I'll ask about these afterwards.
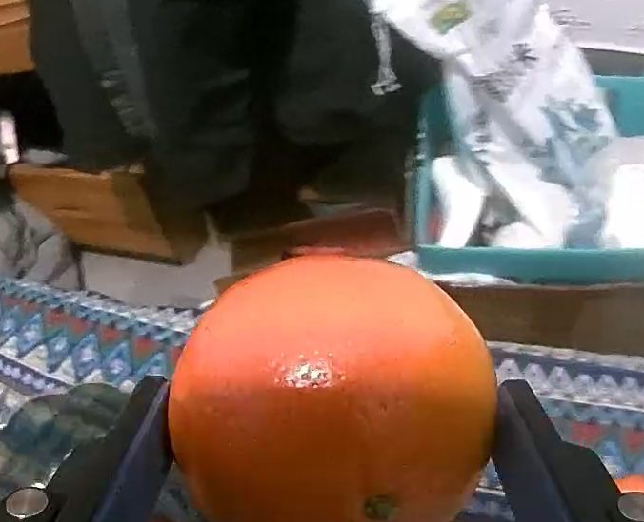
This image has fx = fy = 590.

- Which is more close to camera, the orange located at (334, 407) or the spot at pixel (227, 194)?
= orange located at (334, 407)
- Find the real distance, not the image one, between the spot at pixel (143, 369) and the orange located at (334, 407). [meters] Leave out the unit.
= 0.412
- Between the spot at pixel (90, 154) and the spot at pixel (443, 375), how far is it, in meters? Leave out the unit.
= 0.724
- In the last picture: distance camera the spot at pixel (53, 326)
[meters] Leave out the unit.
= 0.506
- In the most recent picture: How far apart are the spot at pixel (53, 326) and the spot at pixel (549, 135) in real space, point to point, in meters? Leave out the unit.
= 0.500
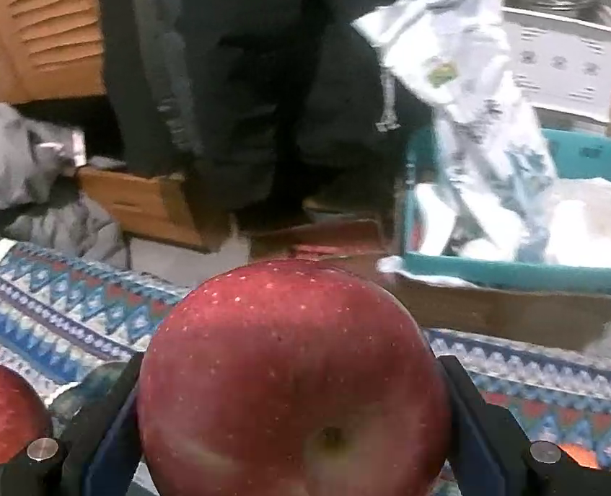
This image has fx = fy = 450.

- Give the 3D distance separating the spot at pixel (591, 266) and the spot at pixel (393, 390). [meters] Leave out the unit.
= 0.484
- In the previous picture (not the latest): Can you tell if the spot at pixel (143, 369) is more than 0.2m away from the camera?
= yep
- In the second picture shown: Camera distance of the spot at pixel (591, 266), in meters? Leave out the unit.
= 0.447
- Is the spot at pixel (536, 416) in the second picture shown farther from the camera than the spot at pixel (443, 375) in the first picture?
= yep
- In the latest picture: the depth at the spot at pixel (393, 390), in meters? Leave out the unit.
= 0.085
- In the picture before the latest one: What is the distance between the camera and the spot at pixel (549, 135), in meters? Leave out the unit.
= 0.522
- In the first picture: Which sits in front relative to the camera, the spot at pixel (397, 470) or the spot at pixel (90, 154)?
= spot at pixel (397, 470)
